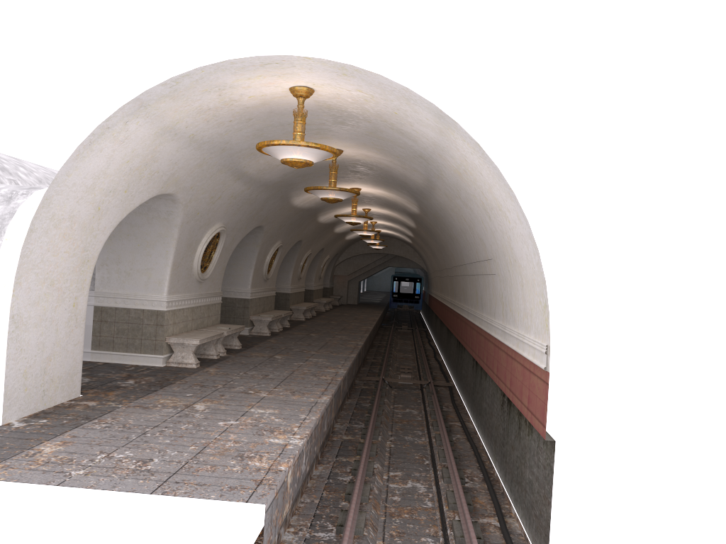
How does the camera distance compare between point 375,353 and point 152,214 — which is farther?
point 375,353

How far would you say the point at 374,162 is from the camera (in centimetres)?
1186

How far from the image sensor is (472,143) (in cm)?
648

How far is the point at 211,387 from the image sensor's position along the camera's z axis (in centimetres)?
932

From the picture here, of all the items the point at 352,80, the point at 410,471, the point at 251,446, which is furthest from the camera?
the point at 410,471

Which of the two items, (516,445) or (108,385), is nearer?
(516,445)

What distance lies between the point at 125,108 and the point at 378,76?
8.77 ft

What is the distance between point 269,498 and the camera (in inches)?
197

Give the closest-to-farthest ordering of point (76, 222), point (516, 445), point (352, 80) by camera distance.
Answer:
point (352, 80), point (76, 222), point (516, 445)

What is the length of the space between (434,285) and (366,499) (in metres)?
22.4

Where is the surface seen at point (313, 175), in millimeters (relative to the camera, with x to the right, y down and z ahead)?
(-1067, -2095, 13610)

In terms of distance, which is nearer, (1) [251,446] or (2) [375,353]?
(1) [251,446]

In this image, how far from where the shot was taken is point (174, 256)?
10.9 m

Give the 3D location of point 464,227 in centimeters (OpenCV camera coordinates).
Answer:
(179, -79, 1109)

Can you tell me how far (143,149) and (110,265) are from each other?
395cm

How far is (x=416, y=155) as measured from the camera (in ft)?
30.8

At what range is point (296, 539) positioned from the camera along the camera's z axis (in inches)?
262

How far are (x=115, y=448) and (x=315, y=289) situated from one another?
23.4 metres

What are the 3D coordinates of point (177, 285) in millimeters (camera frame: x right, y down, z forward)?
(-3362, 251, 11403)

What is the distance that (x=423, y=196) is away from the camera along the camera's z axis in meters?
12.9

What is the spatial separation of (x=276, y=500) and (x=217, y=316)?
9.09m

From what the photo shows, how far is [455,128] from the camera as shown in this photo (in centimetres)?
656

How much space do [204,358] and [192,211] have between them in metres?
3.10
